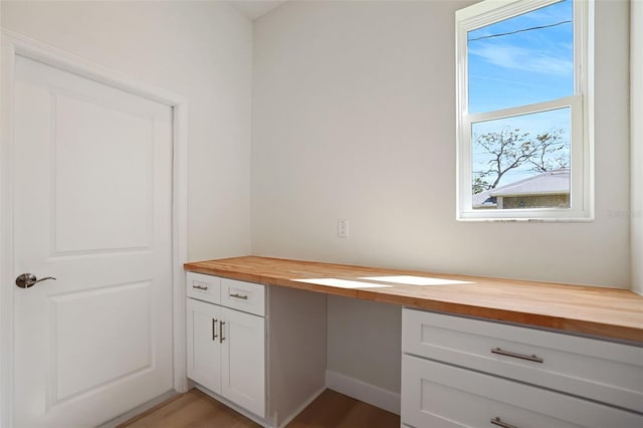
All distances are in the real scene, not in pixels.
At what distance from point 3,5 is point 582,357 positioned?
2652mm

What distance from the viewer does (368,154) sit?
6.42 feet

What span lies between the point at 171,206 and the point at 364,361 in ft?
5.53

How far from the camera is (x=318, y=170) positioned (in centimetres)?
218

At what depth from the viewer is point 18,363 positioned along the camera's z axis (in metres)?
1.40

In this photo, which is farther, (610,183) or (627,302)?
(610,183)

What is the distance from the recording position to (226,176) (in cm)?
235

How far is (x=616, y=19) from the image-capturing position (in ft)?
4.32

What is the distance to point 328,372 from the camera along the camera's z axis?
2.09 m

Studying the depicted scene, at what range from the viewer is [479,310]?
40.5 inches

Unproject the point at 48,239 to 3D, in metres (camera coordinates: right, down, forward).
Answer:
(-1.39, 0.13, 1.50)

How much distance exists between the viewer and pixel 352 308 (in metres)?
2.01

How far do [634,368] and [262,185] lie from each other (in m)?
2.26

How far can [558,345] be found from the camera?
0.93m

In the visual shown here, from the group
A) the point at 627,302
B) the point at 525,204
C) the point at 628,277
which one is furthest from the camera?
the point at 525,204

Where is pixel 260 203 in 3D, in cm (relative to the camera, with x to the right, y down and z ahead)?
(-52, -9, 249)

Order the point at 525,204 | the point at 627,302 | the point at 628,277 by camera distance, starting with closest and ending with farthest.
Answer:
1. the point at 627,302
2. the point at 628,277
3. the point at 525,204

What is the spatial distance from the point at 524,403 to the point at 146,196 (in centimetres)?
217

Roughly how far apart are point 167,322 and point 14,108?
56.5 inches

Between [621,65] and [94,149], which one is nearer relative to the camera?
[621,65]

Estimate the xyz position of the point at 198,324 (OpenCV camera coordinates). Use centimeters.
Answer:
(-82, 73, 194)

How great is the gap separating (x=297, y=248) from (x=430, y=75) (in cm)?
147
